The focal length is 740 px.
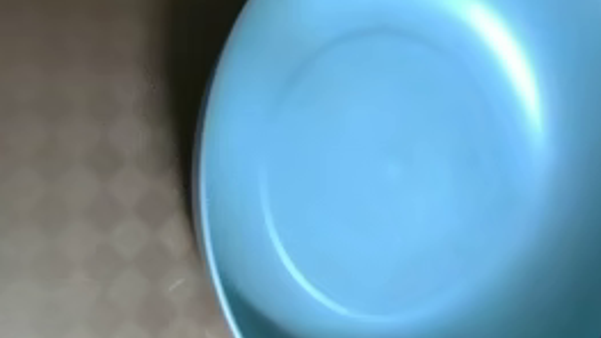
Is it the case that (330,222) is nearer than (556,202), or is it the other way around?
(330,222)

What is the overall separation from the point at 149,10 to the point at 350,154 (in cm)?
9.6

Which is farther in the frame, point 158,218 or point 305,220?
point 305,220

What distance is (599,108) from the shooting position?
0.318 m

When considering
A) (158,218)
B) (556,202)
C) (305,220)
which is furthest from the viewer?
(556,202)

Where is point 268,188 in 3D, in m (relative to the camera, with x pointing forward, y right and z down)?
(0.277, -0.013, 0.007)

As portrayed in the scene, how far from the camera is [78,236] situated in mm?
248

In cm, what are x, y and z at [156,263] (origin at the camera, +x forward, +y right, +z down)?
(26.1, -5.1, 3.3)

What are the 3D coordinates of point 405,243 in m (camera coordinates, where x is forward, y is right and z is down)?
(0.309, 0.042, 0.030)

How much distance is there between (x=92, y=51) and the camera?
24.9 cm

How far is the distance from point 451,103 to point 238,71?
113 millimetres

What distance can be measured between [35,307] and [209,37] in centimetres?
11.1

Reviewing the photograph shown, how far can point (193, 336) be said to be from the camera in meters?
0.268

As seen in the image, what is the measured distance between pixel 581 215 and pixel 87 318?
20.5cm

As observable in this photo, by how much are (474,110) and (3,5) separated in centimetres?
19.7

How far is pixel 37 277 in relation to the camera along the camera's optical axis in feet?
0.793

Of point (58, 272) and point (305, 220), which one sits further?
point (305, 220)

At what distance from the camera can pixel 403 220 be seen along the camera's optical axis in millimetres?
309

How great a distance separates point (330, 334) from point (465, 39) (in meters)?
0.135

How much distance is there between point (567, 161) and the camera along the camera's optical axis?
327mm

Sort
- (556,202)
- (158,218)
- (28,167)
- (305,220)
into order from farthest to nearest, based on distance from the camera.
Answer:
(556,202) > (305,220) > (158,218) > (28,167)

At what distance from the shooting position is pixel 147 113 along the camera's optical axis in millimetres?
259

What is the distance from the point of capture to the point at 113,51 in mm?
253
